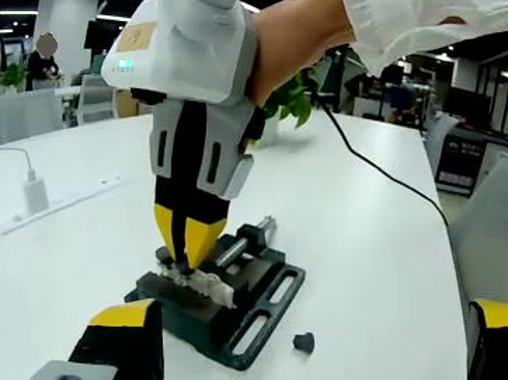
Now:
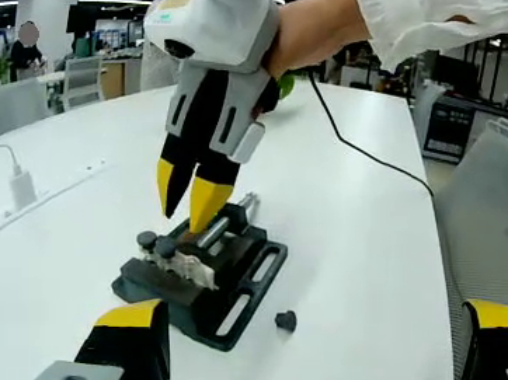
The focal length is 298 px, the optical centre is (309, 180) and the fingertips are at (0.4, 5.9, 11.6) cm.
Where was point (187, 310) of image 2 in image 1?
[205, 327]
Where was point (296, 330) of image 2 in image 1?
[314, 352]
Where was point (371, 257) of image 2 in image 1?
[387, 283]
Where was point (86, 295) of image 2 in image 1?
[95, 300]
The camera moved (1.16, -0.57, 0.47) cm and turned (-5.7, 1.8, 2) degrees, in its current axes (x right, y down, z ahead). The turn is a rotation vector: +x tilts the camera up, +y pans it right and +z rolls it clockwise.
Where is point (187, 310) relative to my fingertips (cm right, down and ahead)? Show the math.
In image 1: (205, 327)
Lens distortion: too large to triangulate
Estimated depth ≈ 19.3 cm
Right of the camera ≈ -9.1 cm
Down from the camera ≈ 9.7 cm
Offset = (right, down, depth) - fingertips = (-9.1, 9.7, 19.3) - (0.4, 5.9, 11.6) = (-9.5, 3.8, 7.7) cm
Between the fingers? no
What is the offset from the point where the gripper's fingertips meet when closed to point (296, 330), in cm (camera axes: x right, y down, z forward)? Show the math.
In image 1: (314, 352)
Lens distortion: too large to triangulate
Estimated depth ≈ 23.4 cm
Right of the camera ≈ -1.2 cm
Down from the camera ≈ 13.0 cm
Offset = (right, down, depth) - fingertips = (-1.2, 13.0, 23.4) - (0.4, 5.9, 11.6) = (-1.6, 7.1, 11.8) cm
Between the fingers? no
